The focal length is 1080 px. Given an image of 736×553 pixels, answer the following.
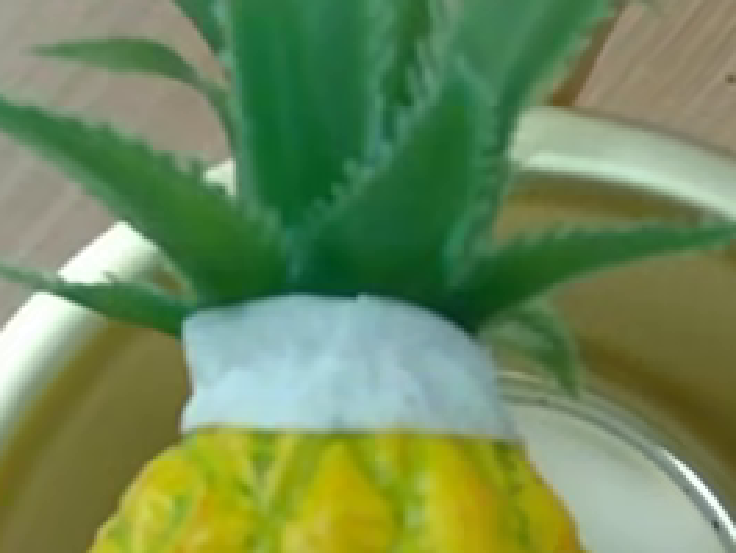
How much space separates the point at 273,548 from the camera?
85 millimetres

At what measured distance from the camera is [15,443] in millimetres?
143

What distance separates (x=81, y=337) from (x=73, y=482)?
2.0 cm

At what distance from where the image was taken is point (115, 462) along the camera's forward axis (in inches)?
5.94

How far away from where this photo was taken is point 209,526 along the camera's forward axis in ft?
0.29

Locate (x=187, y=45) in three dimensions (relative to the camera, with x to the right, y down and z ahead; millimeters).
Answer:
(-37, -48, 240)

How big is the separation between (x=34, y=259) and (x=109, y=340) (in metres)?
0.09

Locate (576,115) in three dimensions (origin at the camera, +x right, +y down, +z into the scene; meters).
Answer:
(0.029, -0.022, 0.151)

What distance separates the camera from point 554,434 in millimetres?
204

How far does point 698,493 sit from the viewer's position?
0.646ft

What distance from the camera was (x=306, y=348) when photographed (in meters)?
0.10

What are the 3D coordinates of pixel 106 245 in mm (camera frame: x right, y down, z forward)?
(-35, -4, 150)

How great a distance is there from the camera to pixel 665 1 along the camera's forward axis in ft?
0.78

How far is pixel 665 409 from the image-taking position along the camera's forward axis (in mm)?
194
